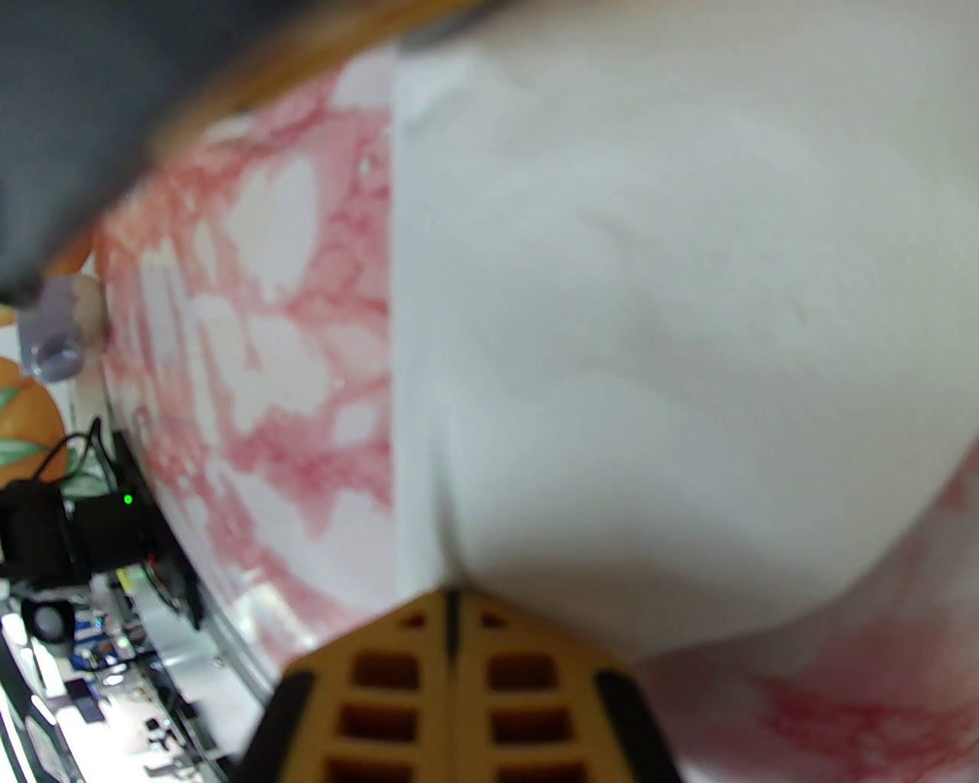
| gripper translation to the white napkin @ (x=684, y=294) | Right 2.8 centimeters / up 6.4 centimeters / forward 0.4 centimeters |
